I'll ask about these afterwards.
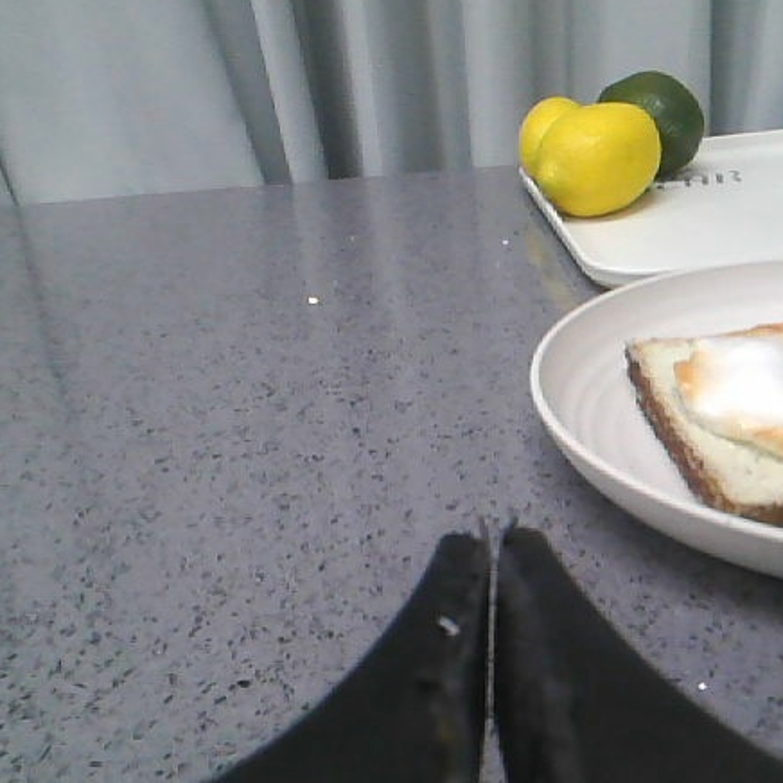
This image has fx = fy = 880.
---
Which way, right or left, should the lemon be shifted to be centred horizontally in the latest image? left
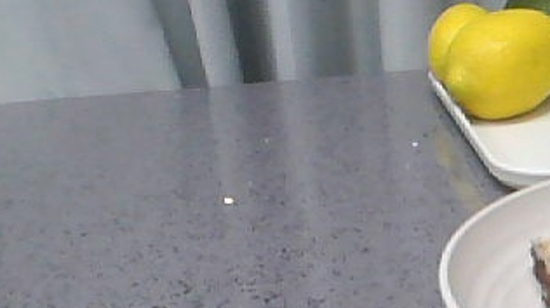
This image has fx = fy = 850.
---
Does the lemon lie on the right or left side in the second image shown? right
